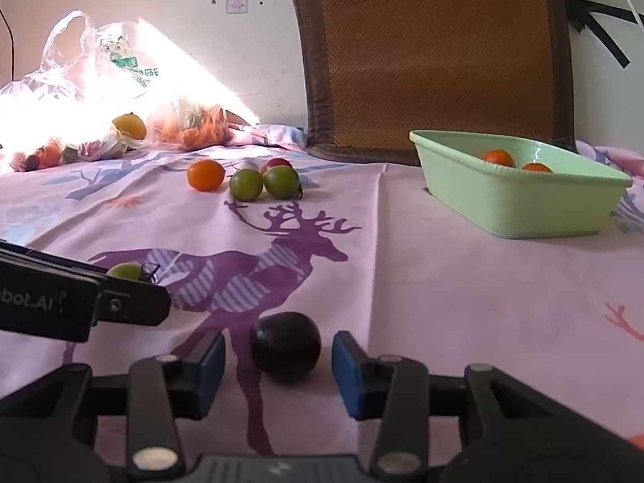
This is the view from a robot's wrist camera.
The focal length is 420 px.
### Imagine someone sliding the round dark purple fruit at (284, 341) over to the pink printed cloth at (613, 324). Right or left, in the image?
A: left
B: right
B

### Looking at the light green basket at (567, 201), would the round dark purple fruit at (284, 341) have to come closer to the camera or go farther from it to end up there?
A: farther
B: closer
A

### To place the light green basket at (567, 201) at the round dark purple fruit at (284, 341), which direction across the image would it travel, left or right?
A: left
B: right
A

